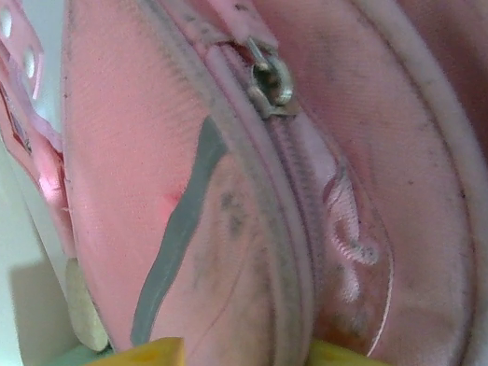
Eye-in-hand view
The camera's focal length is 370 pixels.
So how far away from us is the metal zipper slider at (270, 91) in this picture? Reply in plain English.
The z-distance from the camera to the metal zipper slider at (270, 91) is 7.1 cm.
Length of the metal zipper slider at (270, 91) (longest side)? Reply in plain English.
Based on the photo, the length of the metal zipper slider at (270, 91) is estimated at 1.3 cm.
